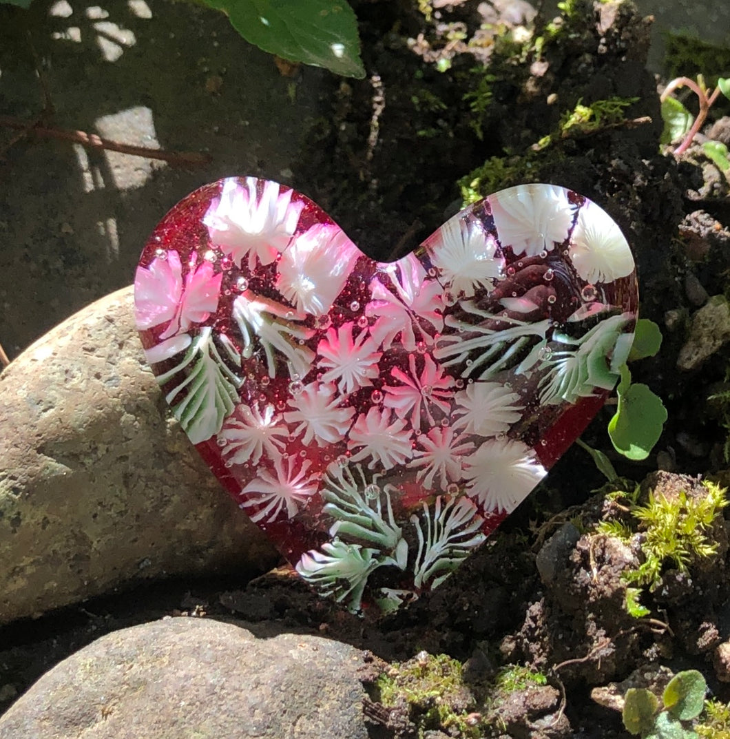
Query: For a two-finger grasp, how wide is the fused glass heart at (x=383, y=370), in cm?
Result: 7.0cm
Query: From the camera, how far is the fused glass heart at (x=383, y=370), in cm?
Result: 16.8cm
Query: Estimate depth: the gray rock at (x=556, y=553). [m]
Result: 0.165m
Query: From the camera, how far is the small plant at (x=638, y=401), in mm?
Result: 172mm
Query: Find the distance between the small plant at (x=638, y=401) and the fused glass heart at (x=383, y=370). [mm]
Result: 40mm
